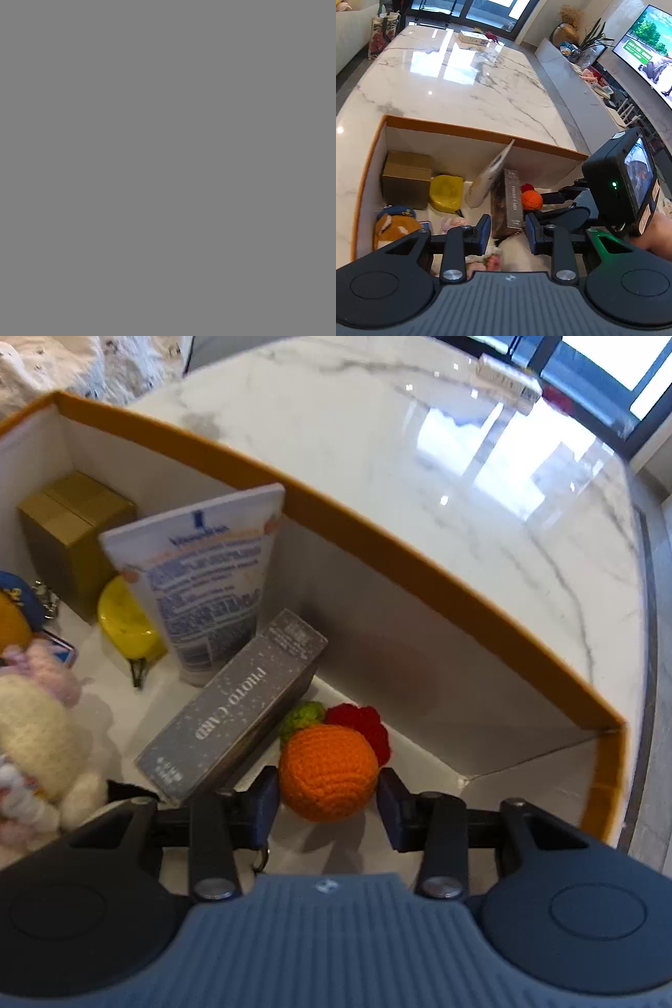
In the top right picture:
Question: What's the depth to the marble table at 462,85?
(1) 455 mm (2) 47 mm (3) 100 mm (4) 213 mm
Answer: (1)

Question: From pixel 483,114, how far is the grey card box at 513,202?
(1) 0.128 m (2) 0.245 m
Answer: (2)

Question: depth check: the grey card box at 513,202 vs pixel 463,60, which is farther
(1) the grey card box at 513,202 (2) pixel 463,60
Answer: (2)

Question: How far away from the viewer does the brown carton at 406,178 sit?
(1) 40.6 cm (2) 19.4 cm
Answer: (2)

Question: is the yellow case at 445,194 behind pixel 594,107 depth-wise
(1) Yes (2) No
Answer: (2)

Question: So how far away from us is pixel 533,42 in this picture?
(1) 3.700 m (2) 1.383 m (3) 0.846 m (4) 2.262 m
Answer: (4)

